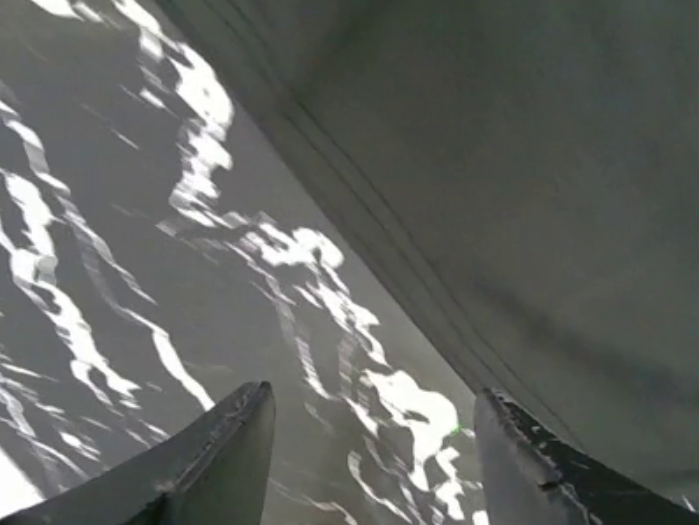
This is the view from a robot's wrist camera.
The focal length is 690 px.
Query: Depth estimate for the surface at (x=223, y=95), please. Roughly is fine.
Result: 26 cm
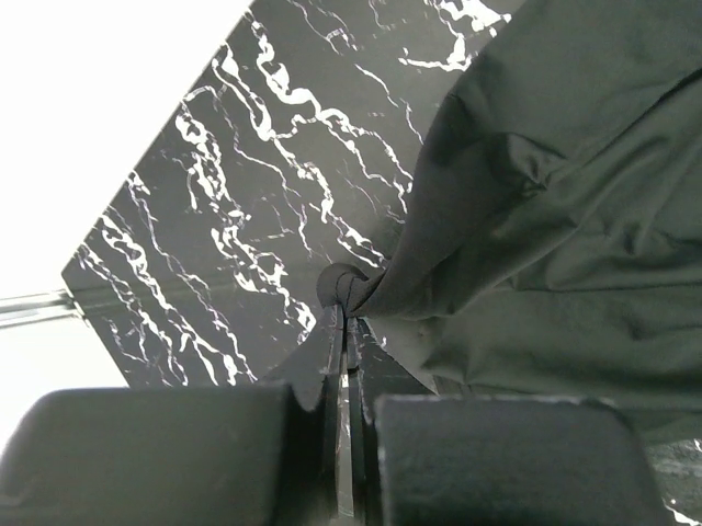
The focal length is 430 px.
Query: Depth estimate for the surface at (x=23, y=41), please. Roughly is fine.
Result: 31 cm
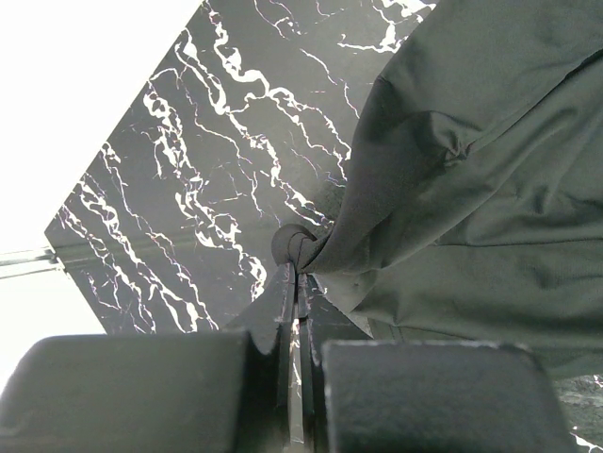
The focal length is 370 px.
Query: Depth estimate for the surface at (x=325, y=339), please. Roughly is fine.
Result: 8 cm
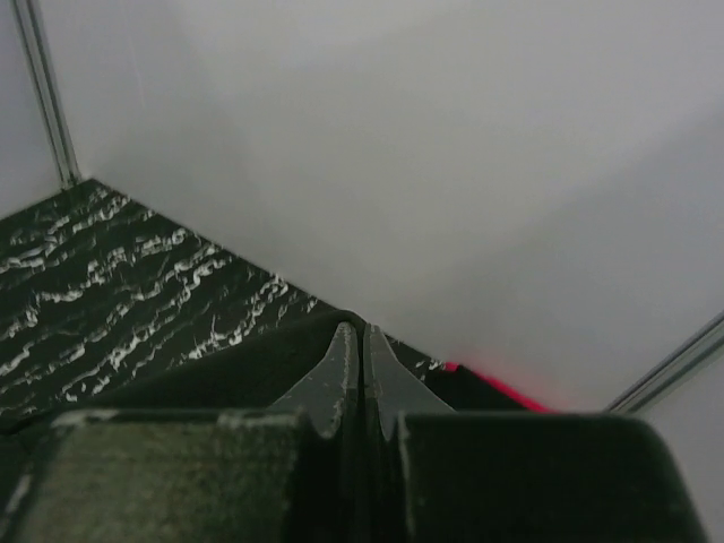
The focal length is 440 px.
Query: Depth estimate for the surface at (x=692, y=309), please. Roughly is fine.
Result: 60 cm
